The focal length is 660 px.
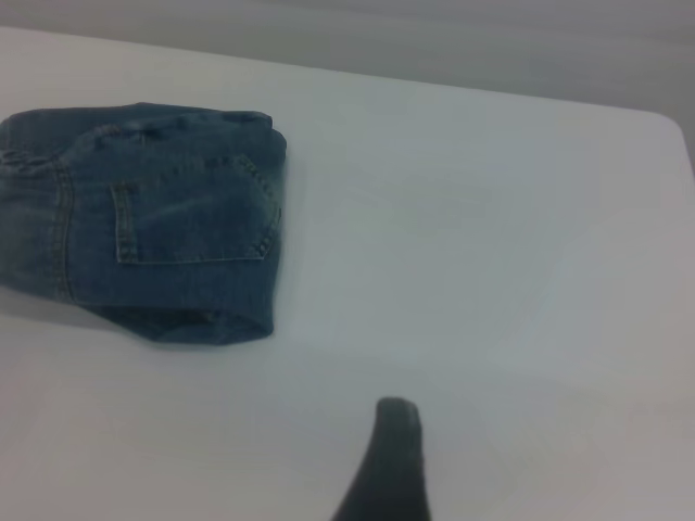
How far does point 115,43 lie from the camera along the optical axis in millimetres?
739

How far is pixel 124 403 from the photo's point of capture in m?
0.439

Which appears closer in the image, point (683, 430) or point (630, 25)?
point (683, 430)

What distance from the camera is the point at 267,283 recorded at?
0.500 meters

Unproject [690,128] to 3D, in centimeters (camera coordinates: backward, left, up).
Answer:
(-79.8, -41.7, 16.5)

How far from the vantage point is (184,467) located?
16.36 inches

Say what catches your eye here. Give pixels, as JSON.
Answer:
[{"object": "pants", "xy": [164, 228]}]

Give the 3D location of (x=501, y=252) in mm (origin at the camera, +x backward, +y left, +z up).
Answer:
(-563, -136, 12)

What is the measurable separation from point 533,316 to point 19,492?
37.8cm

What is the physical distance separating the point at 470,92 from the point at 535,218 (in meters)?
0.178

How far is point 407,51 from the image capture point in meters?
0.776

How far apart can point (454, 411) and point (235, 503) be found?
0.522ft

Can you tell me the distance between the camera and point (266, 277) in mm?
503

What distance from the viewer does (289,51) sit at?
0.792 meters

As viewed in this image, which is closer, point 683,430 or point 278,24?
point 683,430

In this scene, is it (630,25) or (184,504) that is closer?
(184,504)

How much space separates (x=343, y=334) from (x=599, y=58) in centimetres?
48.7

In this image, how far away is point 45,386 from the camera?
1.457 ft
